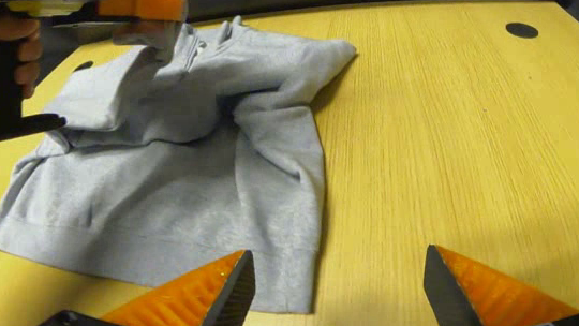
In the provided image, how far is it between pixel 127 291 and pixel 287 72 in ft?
1.01

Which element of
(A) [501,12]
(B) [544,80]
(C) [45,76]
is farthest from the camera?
(C) [45,76]

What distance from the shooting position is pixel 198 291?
119mm

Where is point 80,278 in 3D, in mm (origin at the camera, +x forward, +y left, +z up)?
(287, 216, -141)

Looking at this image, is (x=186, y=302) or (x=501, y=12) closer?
(x=186, y=302)

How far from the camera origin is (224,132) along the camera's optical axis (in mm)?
382

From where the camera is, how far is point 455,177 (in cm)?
28.4

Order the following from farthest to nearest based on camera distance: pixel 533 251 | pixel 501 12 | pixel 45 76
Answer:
pixel 45 76 > pixel 501 12 > pixel 533 251

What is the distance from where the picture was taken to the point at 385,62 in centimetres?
43.2

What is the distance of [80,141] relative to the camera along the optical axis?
408mm

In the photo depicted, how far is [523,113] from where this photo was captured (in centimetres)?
31.2

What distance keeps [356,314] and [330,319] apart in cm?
1.9

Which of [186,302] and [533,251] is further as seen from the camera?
[533,251]

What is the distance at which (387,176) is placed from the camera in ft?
1.00

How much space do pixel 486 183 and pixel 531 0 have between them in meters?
0.54

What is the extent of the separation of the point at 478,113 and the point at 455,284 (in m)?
0.28

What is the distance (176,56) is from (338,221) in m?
0.42

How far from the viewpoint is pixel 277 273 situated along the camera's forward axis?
26.1cm

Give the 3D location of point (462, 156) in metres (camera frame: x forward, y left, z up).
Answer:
(0.298, -0.164, 0.004)

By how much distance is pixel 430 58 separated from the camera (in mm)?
417

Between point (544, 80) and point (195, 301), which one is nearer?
point (195, 301)

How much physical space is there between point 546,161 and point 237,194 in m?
0.30

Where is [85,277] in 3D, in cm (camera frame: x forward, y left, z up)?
(28.8, 21.0, -13.9)
